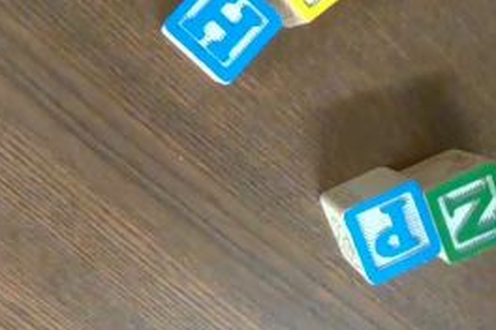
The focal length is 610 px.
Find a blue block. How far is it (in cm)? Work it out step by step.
Pixel: (389, 222)
Edge pixels: (379, 195), (407, 268)
Size in pixels = √((407 - 379)² + (268 - 195)²) = 78 px
Physical size ≈ 2.9 cm
Depth = focal length · physical size / size in pixels = 610 · 2.9 / 78 = 22.7 cm
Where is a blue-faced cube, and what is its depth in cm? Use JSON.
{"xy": [222, 25], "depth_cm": 20.5}
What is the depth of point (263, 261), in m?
0.242
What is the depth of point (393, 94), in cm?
24.6
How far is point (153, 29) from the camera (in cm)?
23.2
